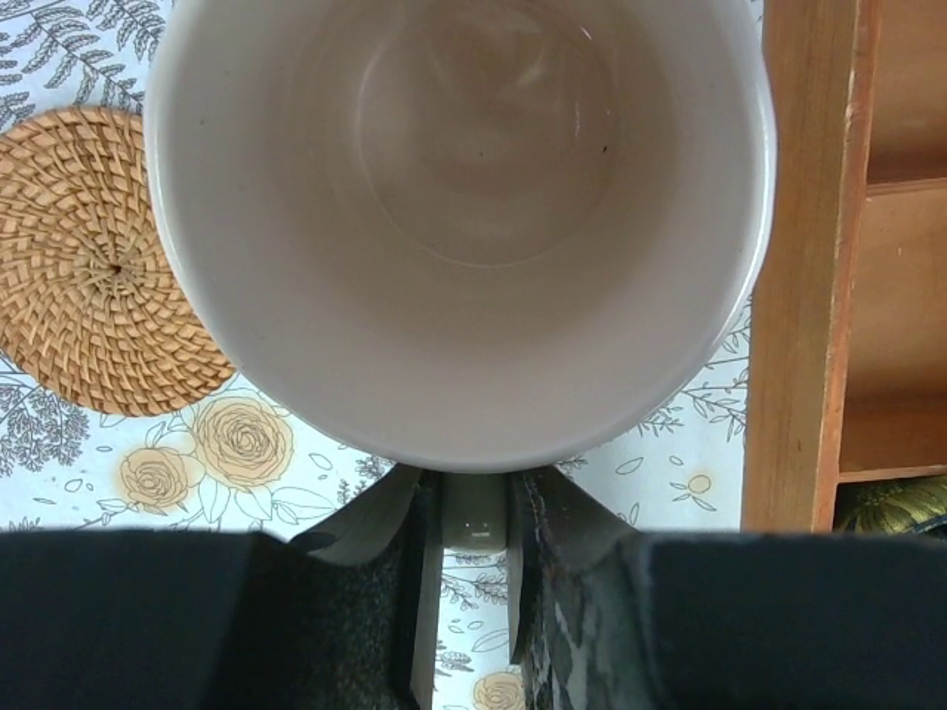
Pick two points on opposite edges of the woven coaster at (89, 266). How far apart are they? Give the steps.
Physical span ≈ 10.5 cm
Edge pixels: (28, 120), (138, 415)
Apparent span = sqrt((138 - 28)^2 + (415 - 120)^2) = 315 px
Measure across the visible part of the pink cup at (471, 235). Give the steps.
Physical span ≈ 9.1 cm
Edge pixels: (160, 235), (768, 235)
Apparent span = 768 - 160 = 608 px
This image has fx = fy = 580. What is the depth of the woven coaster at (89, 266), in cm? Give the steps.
Distance from the camera = focal length * physical span / apparent span = 580 * 10.5 / 315 = 19.3 cm
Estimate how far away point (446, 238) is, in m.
0.151
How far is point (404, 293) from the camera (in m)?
0.130
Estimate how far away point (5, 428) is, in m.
0.223
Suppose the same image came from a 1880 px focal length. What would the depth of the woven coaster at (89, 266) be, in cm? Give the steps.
Distance from the camera = focal length * physical span / apparent span = 1880 * 10.5 / 315 = 62.7 cm
